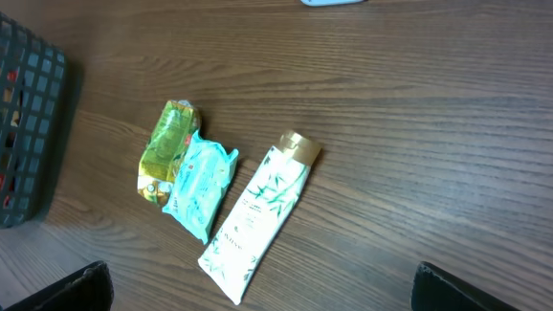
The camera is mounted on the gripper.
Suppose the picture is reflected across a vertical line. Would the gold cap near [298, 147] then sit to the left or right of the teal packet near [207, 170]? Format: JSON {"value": "left"}
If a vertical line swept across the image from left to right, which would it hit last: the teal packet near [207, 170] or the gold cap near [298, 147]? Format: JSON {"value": "the gold cap"}
